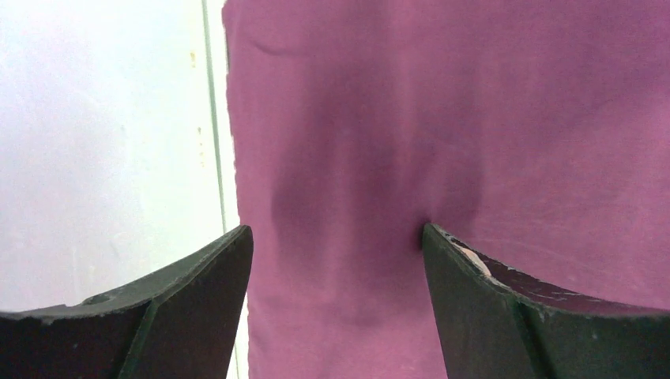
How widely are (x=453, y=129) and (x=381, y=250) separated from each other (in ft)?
0.205

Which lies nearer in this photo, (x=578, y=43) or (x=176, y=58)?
(x=578, y=43)

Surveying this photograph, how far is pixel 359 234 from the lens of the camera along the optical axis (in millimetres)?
162

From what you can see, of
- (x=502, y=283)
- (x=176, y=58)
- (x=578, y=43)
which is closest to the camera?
(x=502, y=283)

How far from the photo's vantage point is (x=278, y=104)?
0.544 feet

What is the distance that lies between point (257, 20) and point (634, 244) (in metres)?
0.182

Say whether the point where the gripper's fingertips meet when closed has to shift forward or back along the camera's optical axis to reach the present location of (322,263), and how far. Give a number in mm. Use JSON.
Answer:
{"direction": "forward", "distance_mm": 22}

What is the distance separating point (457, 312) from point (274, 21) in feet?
0.475

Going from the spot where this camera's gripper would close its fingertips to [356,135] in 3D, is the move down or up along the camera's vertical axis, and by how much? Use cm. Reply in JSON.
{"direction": "up", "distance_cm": 4.3}

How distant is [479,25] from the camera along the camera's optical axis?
0.129 m

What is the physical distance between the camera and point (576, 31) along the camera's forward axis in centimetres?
11.9

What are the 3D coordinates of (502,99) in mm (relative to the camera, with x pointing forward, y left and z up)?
(131, -62, 35)

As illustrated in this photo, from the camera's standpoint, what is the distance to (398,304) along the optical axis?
6.32 inches

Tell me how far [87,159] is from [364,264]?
14.5cm

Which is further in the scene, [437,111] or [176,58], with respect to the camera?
[176,58]

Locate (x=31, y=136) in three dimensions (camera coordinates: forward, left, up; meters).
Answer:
(0.145, 0.132, 0.023)

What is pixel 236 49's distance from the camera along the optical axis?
17.1cm

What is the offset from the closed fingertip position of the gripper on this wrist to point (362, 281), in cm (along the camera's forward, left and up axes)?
(1.6, -1.2, -2.5)

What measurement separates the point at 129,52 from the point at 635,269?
0.832ft

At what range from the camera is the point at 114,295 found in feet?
0.255

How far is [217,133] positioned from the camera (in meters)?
0.206

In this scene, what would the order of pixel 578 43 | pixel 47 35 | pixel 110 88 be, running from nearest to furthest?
pixel 578 43 < pixel 47 35 < pixel 110 88

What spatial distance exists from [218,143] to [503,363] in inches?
7.31

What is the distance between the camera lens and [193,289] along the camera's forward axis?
88 mm

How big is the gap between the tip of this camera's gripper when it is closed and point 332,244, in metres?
0.020

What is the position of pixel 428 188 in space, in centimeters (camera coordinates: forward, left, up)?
(14.7, -3.8, 0.1)

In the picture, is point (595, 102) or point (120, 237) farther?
point (120, 237)
